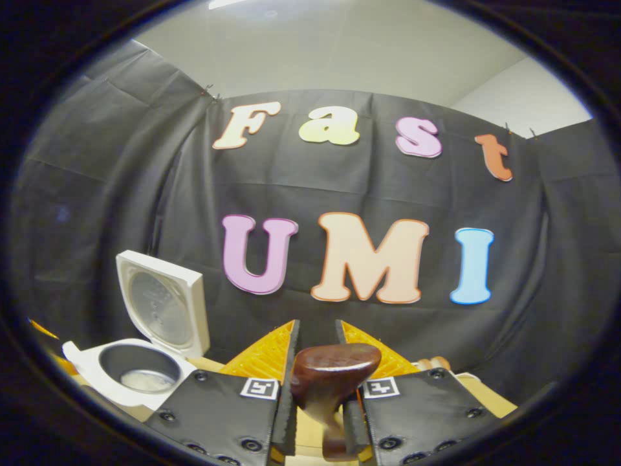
Operator: Between the dark wooden spoon located at 328,382 and the surface at 293,252, how far is it (millimetres)?
Robot: 629
Operator: How far is it from the surface at 180,340 over to the surface at 473,218 (millimetres)?
Robot: 946
Operator: How far back from the lens is the dark wooden spoon located at 328,382 (millimetres)?
Robot: 53
Operator: Between the surface at 180,340 and the surface at 473,218, which is further from where the shot was taken?
Robot: surface at 473,218
Operator: Estimate, in the real 3D scene, the distance from the surface at 385,295 to the surface at 339,198. Use millimetres.
Robot: 388
Operator: Compute the depth of the surface at 325,224 in camera coordinates. Use millimetres.
Robot: 657
Operator: What distance is there between the surface at 340,179 and the surface at 325,224 (millimetres)?
Robot: 188
